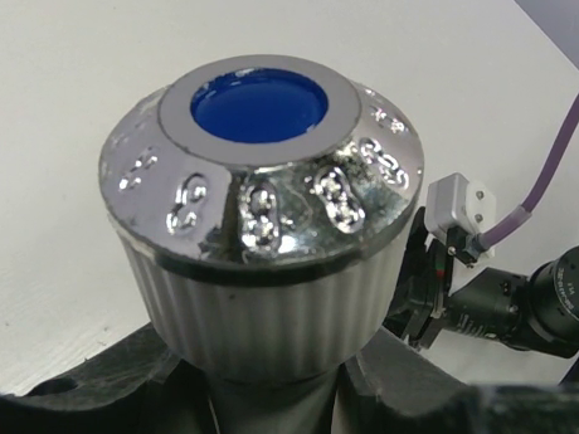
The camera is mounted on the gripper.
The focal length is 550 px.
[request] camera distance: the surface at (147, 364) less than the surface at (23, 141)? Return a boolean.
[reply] True
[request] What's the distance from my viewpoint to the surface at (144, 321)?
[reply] 428 mm
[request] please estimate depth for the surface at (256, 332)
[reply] 67 mm
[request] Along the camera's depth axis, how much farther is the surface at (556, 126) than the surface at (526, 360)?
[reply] 147 mm
